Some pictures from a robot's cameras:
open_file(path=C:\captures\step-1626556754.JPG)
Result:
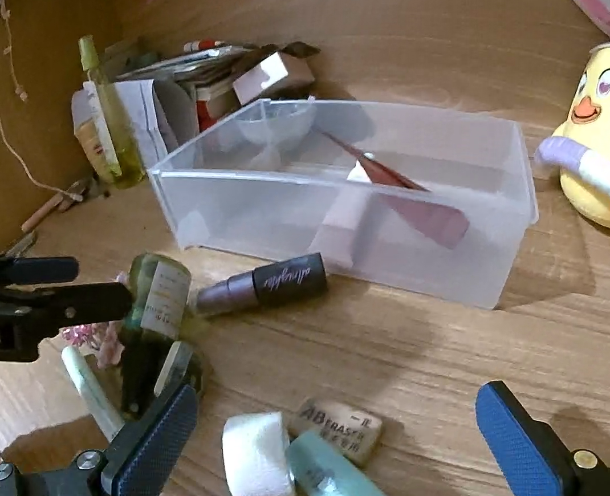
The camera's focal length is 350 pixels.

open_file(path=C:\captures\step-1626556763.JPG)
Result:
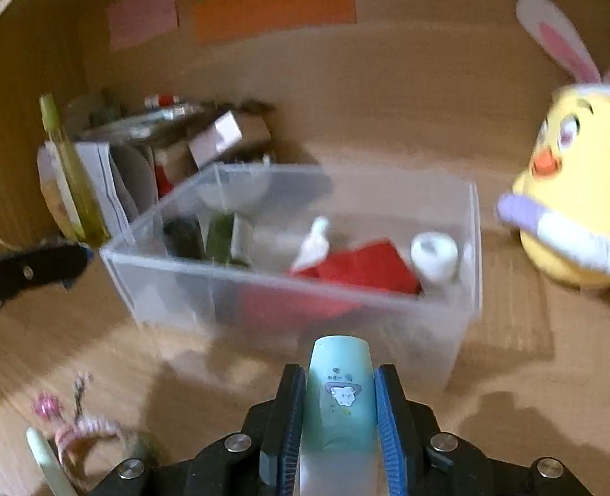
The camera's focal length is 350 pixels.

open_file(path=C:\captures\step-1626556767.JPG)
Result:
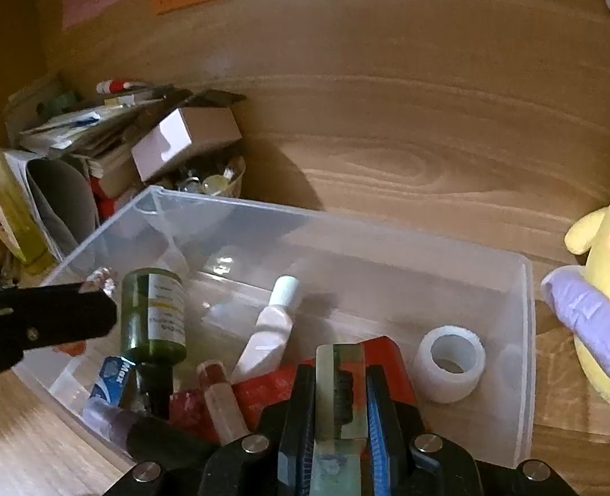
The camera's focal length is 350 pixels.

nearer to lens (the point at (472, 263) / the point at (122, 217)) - The point at (472, 263).
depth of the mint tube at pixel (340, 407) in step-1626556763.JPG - 3.9 in.
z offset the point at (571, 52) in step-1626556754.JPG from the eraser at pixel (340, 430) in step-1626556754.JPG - 4.3 in.
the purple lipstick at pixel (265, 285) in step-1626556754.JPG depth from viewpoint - 8.3 in.
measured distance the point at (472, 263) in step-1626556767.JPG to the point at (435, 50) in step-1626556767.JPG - 6.0 in.
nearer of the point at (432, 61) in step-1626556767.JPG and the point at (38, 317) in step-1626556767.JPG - The point at (38, 317) in step-1626556767.JPG.
